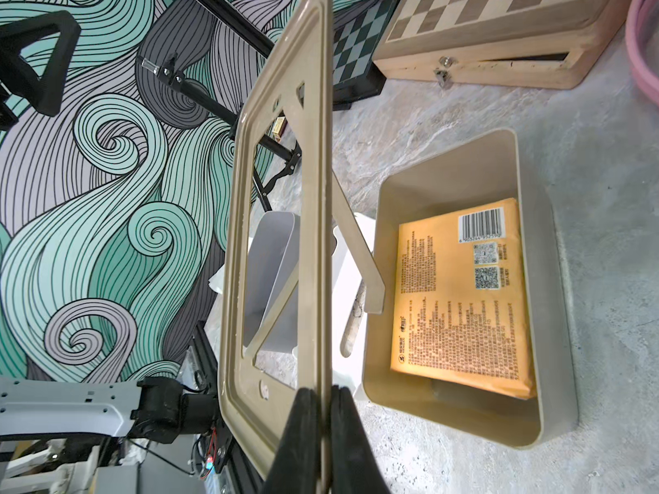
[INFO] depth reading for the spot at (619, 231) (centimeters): 19.6
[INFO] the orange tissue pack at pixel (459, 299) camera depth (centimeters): 19.8
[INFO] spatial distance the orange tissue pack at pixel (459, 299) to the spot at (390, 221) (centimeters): 8.8
